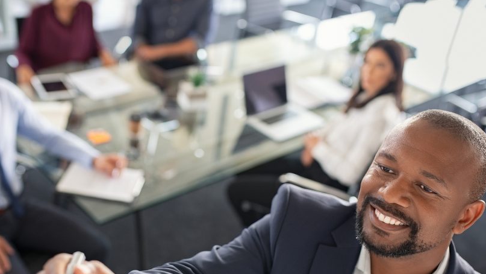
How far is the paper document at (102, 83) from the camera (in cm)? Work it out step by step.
Opposite edges: (65, 77), (131, 89)
True size ≈ 39.1 cm
Size in pixels = sqrt((131 - 65)^2 + (89 - 77)^2) = 67 px
Focal length ≈ 520 px
Depth = focal length * true size / size in pixels = 520 * 39.1 / 67 = 303.5 cm
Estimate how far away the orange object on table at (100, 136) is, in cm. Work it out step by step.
Opposite edges: (86, 137), (111, 137)
True size ≈ 12.8 cm
Size in pixels = 111 - 86 = 25 px
Depth = focal length * true size / size in pixels = 520 * 12.8 / 25 = 266.2 cm
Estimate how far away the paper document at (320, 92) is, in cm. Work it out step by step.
Opposite edges: (288, 95), (351, 90)
True size ≈ 38.9 cm
Size in pixels = sqrt((351 - 288)^2 + (95 - 90)^2) = 63 px
Depth = focal length * true size / size in pixels = 520 * 38.9 / 63 = 321.1 cm
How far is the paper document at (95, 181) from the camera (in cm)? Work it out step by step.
Opposite edges: (61, 176), (142, 187)
True size ≈ 35.7 cm
Size in pixels = sqrt((142 - 61)^2 + (187 - 176)^2) = 82 px
Depth = focal length * true size / size in pixels = 520 * 35.7 / 82 = 226.4 cm
